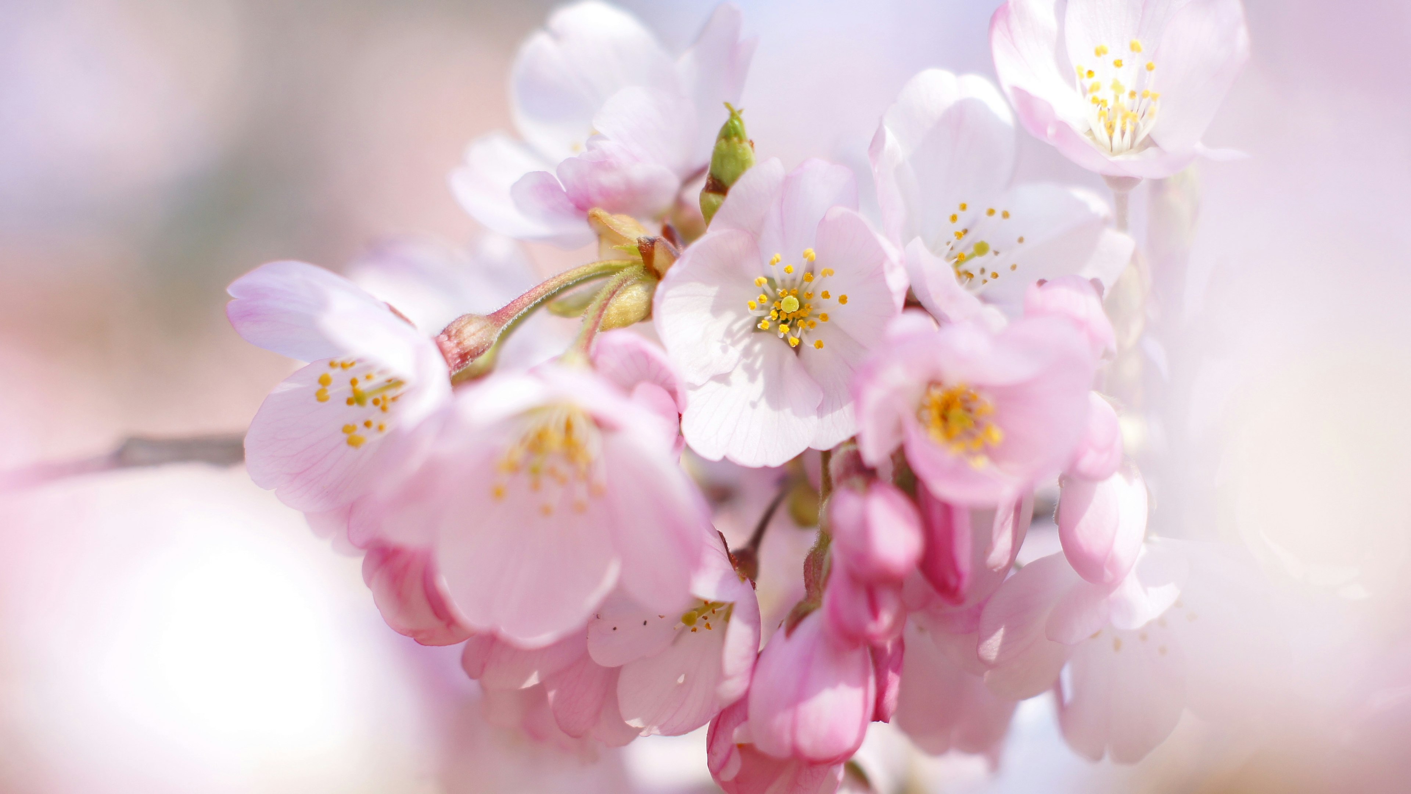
The z-distance from the camera to the pink cherry blossom at pixel (549,503) is 7.9 cm.
Between the point at (872,554) and the flower center at pixel (1119,98), the one that comes first in depth is the point at (872,554).
Between the point at (1243,385) and the pink flower bud at pixel (811,694), the one more in the foreground is the pink flower bud at pixel (811,694).
The z-distance from the camera to the green bud sheath is 8.9 cm.
The estimated depth of the point at (1316,467) from the camera is 11.0 cm.
